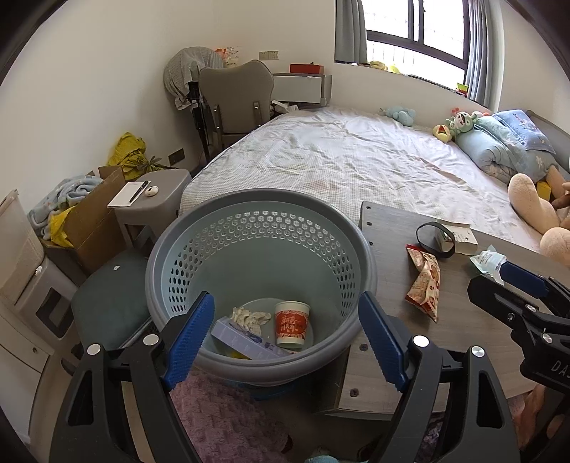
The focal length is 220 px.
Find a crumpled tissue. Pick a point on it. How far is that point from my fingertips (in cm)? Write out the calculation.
Where the fingertips would meet: at (285, 300), depth ≈ 13.1 cm
Crumpled tissue: at (249, 315), depth ≈ 42.9 cm
Forward = object depth - fingertip depth = 42.9 - 13.1 = 29.8 cm
Right of the fingertips ≈ -7.4 cm
Down from the fingertips ≈ 11.2 cm
Total distance = √(forward² + right² + down²) = √(29.8² + (-7.4)² + 11.2²) = 32.7 cm
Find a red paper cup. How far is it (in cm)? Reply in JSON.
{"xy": [291, 324], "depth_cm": 38.4}
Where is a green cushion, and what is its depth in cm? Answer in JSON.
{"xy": [107, 302], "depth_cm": 48.8}
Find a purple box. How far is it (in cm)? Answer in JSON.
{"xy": [246, 340], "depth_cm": 34.4}
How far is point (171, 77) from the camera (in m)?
0.981
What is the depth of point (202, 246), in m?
0.325
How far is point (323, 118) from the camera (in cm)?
112.0
